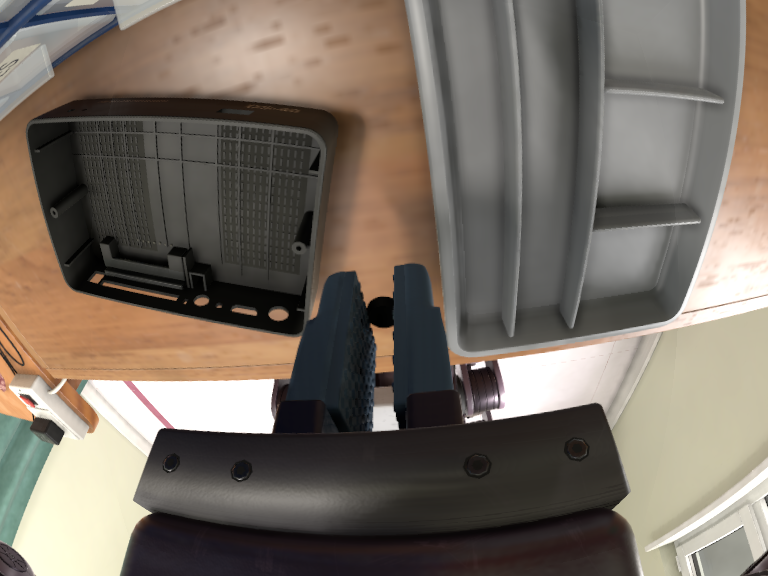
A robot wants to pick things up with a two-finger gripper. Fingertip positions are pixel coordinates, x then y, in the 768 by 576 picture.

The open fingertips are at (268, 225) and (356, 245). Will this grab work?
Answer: Yes

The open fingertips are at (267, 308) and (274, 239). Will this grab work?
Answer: No

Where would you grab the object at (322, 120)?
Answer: [[168, 138], [195, 66]]

